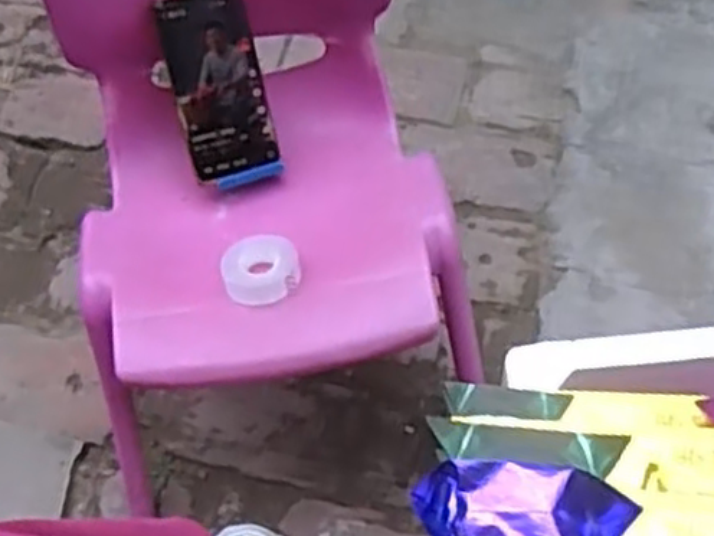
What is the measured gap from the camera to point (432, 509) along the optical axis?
1.295 ft

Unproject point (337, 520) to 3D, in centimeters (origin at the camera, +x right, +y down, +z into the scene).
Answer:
(-1.9, 23.3, 89.4)

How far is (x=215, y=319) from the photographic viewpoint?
2.419 feet

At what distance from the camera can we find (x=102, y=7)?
74.3 cm

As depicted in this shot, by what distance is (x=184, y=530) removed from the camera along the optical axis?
2.187 ft

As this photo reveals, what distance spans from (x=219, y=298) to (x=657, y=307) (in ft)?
1.43

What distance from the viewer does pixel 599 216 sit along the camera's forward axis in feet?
3.27

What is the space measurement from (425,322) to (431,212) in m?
0.09

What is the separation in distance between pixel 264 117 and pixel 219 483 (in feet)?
1.18

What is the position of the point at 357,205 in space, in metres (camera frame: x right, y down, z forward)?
(-0.001, -0.051, 0.783)

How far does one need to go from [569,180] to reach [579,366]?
34.8 cm

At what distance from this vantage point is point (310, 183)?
2.649 feet

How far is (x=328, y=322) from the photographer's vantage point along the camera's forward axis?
0.73m

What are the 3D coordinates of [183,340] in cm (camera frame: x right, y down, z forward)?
(-13.4, 5.6, 72.9)

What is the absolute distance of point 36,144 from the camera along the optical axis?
3.777ft

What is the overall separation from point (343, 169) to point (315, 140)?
0.118ft

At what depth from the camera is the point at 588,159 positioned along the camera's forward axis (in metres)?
1.03
